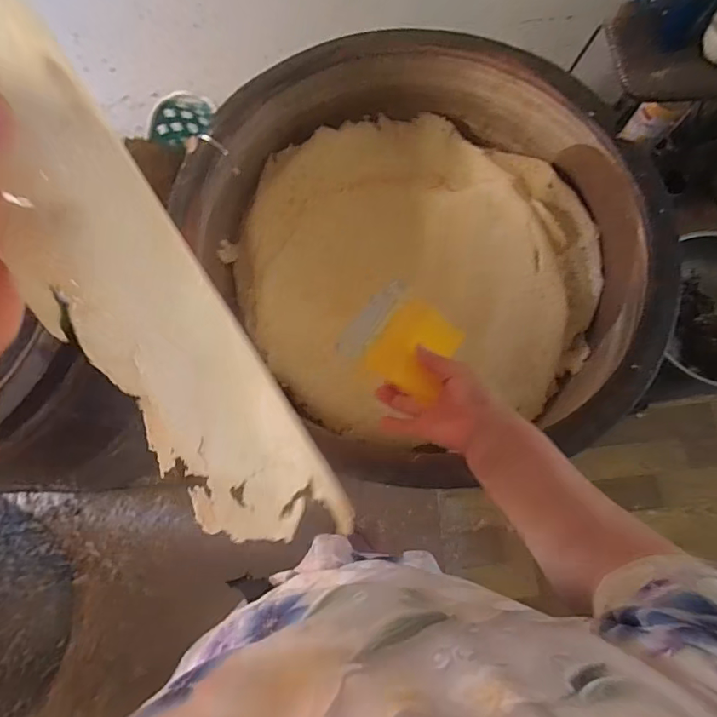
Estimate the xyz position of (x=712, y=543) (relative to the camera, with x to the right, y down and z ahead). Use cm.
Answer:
(95.8, 50.1, 133.6)

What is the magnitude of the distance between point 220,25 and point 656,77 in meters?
1.034

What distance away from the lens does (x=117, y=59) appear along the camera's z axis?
1.208 metres

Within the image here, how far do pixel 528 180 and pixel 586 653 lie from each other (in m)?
0.761

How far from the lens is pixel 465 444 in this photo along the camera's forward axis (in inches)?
18.13

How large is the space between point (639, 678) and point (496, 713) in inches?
2.47

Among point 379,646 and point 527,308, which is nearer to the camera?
point 379,646

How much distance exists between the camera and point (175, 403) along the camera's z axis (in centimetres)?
22.7

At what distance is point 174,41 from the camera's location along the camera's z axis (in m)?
1.188

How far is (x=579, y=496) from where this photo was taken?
0.411 metres

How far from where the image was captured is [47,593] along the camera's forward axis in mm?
1108

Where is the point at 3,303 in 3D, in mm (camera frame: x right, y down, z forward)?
(-152, -24, 212)

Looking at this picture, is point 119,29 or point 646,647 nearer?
point 646,647

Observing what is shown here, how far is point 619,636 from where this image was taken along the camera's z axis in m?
0.266

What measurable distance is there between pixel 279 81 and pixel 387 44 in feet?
0.592

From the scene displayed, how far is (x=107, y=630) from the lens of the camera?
123.7 cm

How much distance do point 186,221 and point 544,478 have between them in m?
0.584

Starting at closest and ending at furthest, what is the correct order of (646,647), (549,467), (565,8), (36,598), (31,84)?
(31,84)
(646,647)
(549,467)
(36,598)
(565,8)

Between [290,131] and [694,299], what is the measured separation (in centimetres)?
78.1

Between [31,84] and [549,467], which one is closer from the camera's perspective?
[31,84]

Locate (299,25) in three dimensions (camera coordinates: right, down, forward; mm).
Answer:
(-143, -805, 1196)

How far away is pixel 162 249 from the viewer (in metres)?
0.237

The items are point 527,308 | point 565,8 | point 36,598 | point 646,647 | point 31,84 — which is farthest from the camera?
point 565,8
